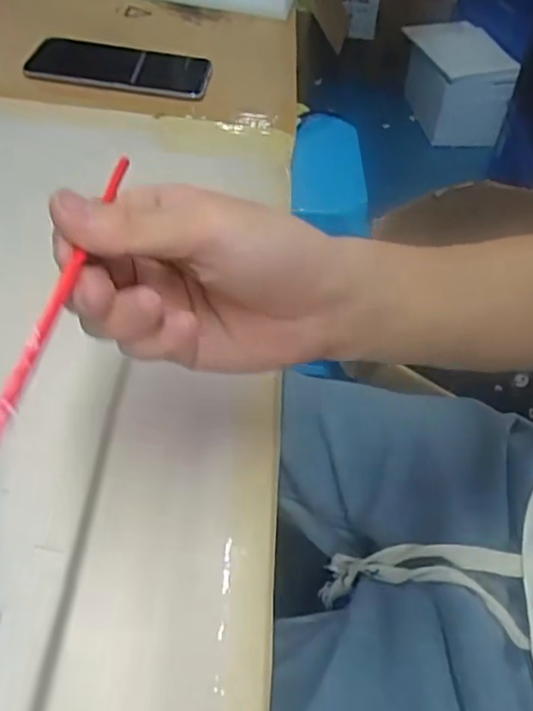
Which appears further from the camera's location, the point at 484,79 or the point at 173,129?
the point at 484,79

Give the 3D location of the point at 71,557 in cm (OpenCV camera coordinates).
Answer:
(-8.6, 8.9, 29.4)

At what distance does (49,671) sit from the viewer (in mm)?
267

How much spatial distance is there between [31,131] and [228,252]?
0.337m

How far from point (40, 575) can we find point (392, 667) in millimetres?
260

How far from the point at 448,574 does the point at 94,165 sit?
0.395 meters

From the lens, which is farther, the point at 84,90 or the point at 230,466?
the point at 84,90

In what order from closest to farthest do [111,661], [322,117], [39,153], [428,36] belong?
1. [111,661]
2. [39,153]
3. [322,117]
4. [428,36]

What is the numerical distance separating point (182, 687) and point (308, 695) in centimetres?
21.5

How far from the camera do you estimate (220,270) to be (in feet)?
0.781

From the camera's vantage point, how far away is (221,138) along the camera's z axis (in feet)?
1.670

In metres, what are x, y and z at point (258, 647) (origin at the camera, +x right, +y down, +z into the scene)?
(-0.003, 0.121, 0.275)

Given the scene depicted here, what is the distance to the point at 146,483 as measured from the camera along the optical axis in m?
0.312

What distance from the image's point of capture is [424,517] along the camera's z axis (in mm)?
512

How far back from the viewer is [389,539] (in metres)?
0.513

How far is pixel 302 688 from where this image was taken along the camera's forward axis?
45.4 cm

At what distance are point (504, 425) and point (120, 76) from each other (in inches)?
17.91

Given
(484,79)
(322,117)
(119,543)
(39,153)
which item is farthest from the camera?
(484,79)

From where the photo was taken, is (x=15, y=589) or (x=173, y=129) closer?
(x=15, y=589)

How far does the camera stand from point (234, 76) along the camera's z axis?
1.936ft

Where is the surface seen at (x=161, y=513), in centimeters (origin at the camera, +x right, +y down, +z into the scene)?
(-4.9, 7.3, 30.5)

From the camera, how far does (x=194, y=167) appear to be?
494mm

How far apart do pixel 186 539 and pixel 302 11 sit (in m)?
1.943
